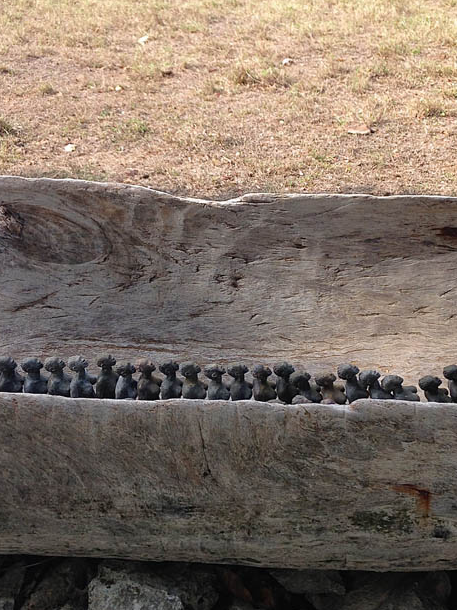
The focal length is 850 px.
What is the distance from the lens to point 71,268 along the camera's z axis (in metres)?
3.97

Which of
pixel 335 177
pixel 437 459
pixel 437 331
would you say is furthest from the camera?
pixel 335 177

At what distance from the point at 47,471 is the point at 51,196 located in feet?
5.68

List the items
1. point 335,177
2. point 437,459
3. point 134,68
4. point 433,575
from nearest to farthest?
1. point 437,459
2. point 433,575
3. point 335,177
4. point 134,68

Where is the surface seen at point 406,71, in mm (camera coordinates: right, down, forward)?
(1932, -2535, 9163)

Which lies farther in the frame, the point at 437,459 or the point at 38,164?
the point at 38,164

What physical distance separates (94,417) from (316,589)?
3.35ft

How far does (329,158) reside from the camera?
7.21 m

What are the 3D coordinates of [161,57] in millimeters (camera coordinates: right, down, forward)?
(-806, -2977, 10091)

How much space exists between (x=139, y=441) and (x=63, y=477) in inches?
10.1

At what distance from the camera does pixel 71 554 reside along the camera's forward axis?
266 centimetres

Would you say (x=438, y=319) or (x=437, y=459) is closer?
(x=437, y=459)

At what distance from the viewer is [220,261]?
392 centimetres

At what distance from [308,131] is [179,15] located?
16.0 feet

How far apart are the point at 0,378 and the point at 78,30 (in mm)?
8681

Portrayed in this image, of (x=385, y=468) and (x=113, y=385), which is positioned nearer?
(x=385, y=468)

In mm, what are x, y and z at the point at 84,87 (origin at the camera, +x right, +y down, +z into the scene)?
(-1581, -2387, 9209)

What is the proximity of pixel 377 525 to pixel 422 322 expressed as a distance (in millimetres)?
1512

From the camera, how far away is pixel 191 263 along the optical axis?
12.9 ft

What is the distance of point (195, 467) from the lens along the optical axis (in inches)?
95.2

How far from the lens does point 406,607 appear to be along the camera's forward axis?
2.74 metres

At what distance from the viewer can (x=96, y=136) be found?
312 inches

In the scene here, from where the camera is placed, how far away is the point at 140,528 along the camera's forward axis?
2.54 meters
